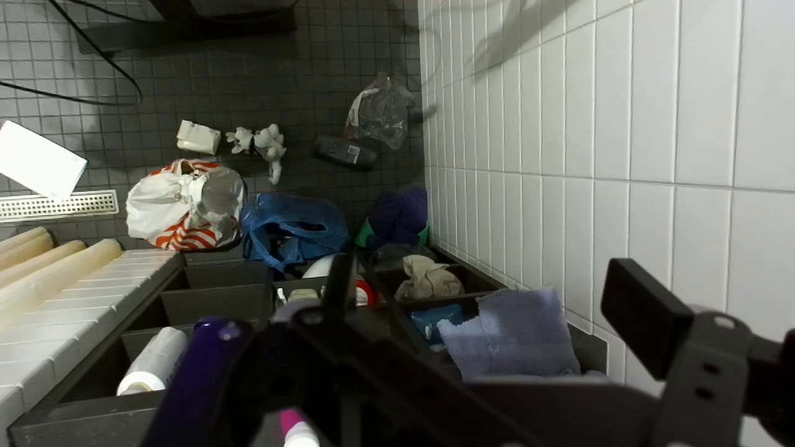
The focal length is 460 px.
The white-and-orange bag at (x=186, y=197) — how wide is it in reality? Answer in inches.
12.0 inches
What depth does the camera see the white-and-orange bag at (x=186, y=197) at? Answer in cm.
109.5 centimetres
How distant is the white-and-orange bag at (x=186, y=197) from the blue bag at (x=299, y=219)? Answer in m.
0.293 metres
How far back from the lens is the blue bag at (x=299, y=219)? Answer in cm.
126.2 centimetres
